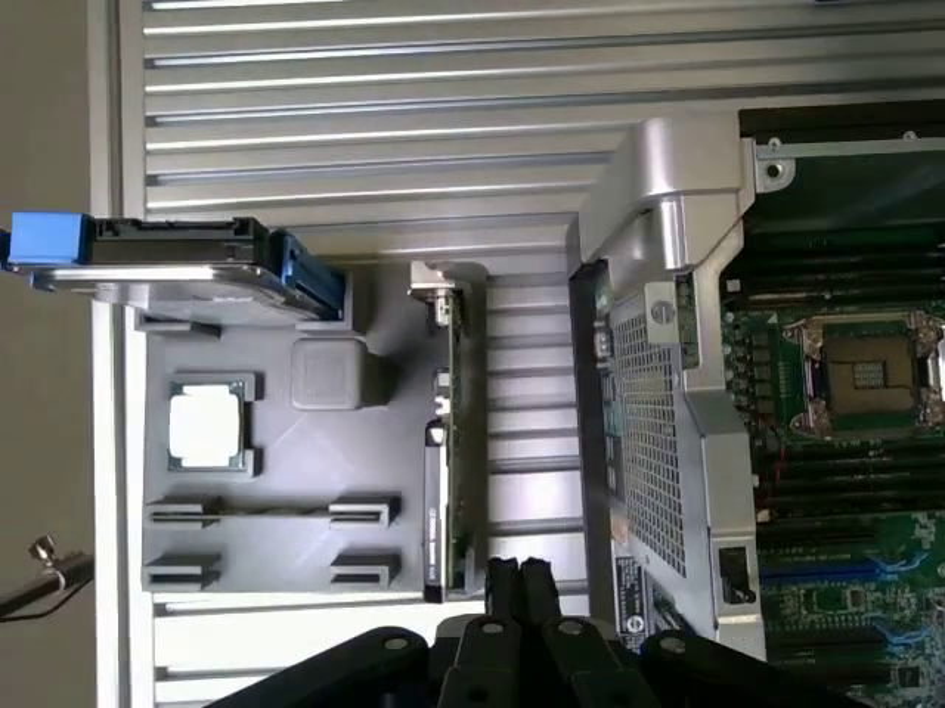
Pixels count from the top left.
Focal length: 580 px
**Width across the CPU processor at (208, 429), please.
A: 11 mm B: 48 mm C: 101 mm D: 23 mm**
B

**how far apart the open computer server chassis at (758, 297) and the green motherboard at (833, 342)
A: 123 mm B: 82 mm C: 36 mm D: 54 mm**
D

